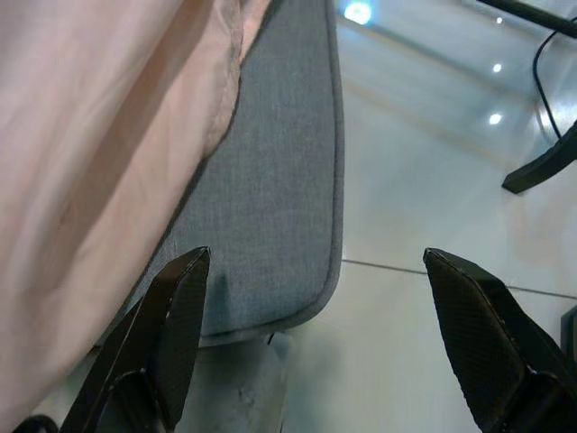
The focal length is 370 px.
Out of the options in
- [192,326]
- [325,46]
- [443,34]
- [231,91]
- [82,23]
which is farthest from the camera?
[443,34]

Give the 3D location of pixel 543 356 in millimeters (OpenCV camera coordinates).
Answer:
(48, 27, 68)

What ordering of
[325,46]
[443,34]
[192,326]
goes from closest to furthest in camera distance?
[192,326] < [325,46] < [443,34]

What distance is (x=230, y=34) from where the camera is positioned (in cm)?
16.3

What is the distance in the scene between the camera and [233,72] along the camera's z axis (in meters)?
0.17

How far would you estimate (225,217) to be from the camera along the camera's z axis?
18.2 centimetres

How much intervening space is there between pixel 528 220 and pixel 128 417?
60.7 cm

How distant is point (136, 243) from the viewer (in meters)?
0.15

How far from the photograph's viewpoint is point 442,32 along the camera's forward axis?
61.1cm

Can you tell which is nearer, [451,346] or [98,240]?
[451,346]

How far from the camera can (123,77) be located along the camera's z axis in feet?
0.40

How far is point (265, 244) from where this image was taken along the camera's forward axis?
0.18 meters

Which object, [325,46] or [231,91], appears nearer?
[231,91]

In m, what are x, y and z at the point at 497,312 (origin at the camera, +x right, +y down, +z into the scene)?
(0.045, 0.022, 0.078)

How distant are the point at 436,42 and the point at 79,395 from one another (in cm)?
68.9

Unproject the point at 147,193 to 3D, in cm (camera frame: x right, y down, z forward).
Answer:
(-5.9, -0.8, 15.2)

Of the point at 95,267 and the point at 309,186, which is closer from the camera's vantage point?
the point at 95,267

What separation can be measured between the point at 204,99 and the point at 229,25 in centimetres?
3.7

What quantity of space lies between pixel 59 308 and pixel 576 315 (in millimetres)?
619

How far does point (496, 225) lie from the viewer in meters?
0.53

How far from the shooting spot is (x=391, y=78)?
591mm

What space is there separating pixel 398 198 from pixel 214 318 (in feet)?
1.40

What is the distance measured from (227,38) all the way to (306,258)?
10.9 centimetres
